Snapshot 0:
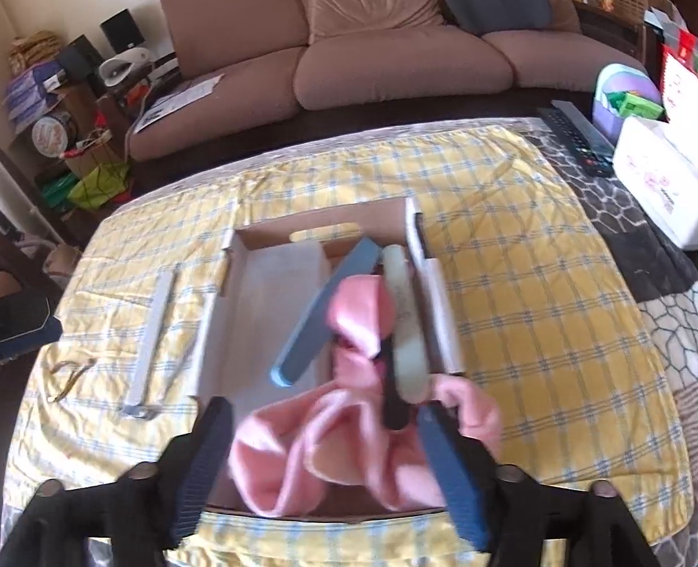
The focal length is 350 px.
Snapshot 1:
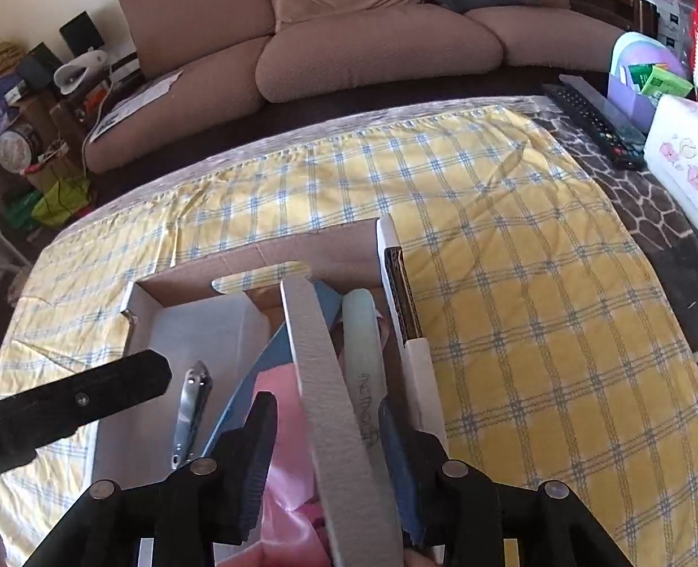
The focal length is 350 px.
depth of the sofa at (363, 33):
73.1 centimeters
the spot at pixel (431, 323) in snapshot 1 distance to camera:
21.7 centimeters
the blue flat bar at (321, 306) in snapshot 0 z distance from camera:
25.5 centimeters
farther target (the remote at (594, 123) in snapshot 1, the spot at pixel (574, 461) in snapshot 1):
the remote at (594, 123) in snapshot 1
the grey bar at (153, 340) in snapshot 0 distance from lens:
33.5 centimeters
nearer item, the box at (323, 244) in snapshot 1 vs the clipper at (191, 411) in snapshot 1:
the clipper
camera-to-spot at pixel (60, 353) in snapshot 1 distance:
26.8 centimeters
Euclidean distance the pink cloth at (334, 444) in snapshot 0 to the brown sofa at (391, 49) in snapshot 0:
105.0 centimeters
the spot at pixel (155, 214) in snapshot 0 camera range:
50.8 centimeters
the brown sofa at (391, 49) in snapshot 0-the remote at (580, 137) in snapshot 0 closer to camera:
the remote
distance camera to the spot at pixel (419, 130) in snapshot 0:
50.4 centimeters
